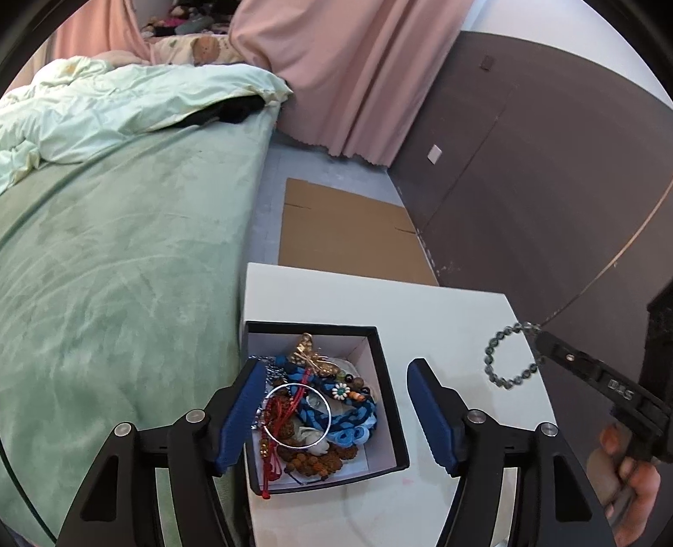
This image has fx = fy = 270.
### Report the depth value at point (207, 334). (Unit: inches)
8.5 in.

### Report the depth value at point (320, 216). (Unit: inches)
44.9 in.

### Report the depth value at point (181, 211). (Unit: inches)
11.8 in.

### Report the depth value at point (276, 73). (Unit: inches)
43.4 in.

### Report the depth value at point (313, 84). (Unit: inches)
45.6 in.

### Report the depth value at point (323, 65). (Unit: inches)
42.6 in.

